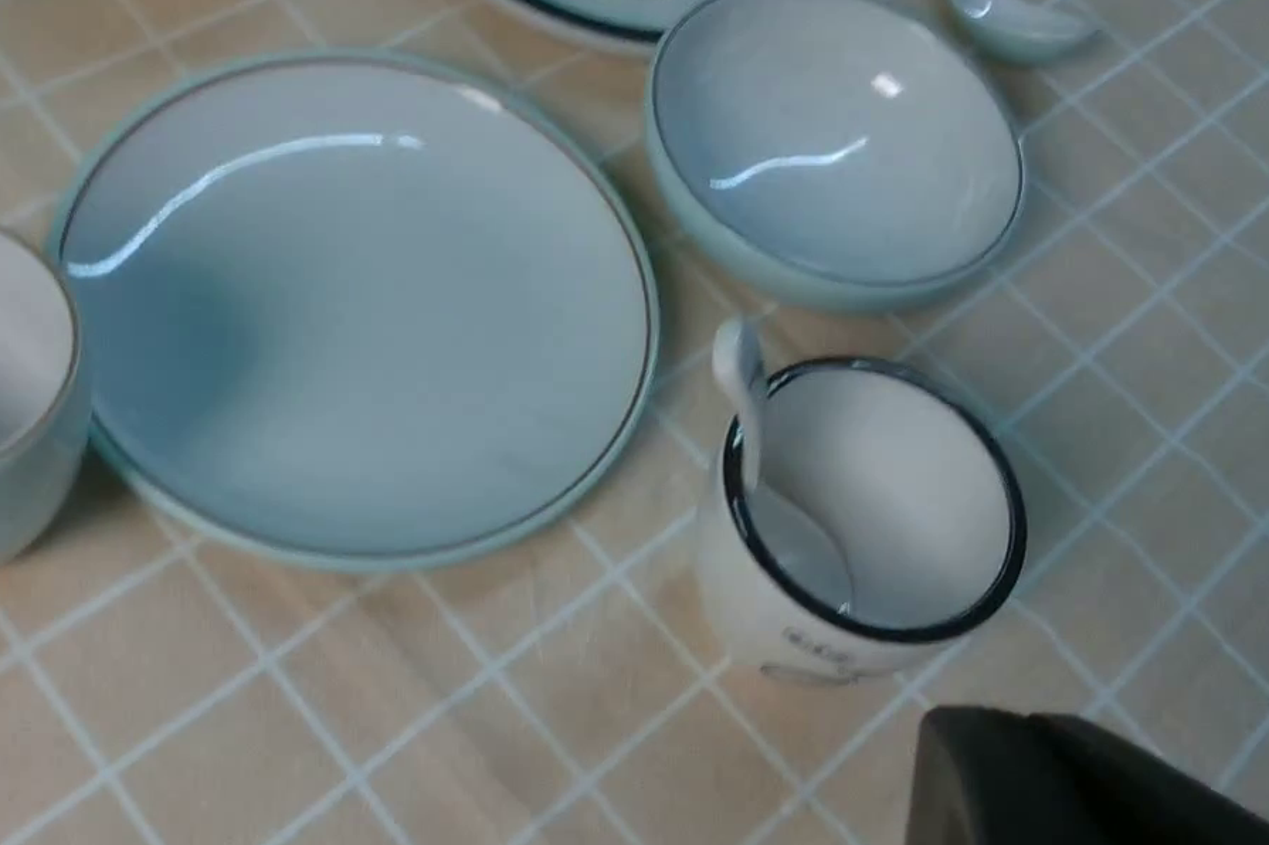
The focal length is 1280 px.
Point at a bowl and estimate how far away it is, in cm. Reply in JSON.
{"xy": [830, 135], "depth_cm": 46.9}
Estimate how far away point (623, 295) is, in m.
0.40
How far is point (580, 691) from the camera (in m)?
0.35
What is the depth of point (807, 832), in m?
0.35
